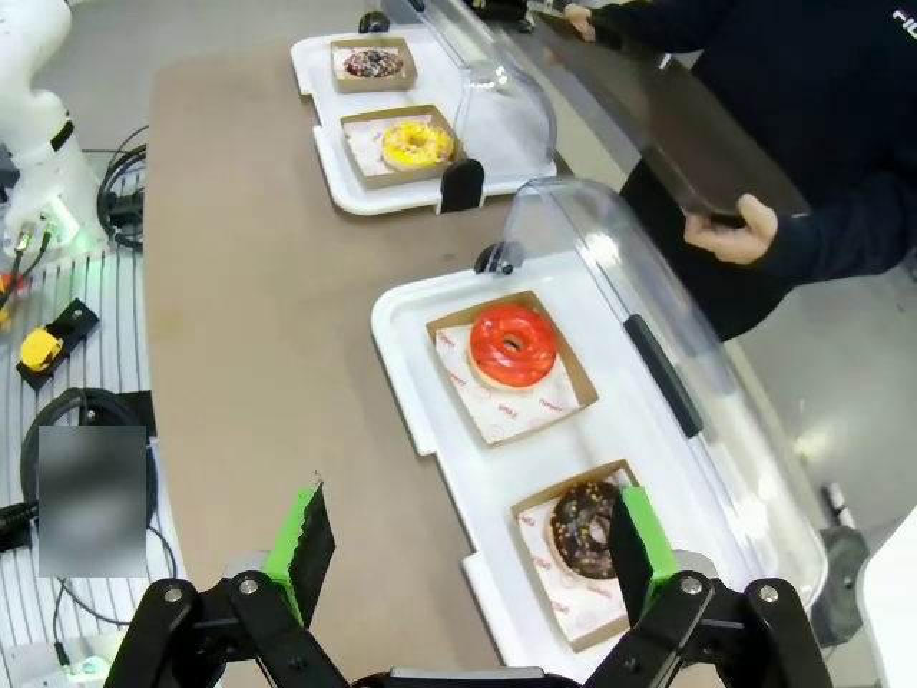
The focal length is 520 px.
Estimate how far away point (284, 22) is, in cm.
233.9
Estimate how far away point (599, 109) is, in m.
2.366
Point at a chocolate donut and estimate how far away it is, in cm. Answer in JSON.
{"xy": [581, 516], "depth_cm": 43.7}
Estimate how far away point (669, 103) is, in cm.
57.9
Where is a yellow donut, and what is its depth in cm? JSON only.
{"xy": [411, 144], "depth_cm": 64.8}
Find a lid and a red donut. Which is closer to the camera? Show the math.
Lid: at (565, 218), depth ≈ 41.1 cm
Red donut: at (513, 343), depth ≈ 53.6 cm
Comparison: 41.1 < 53.6
Closer: lid
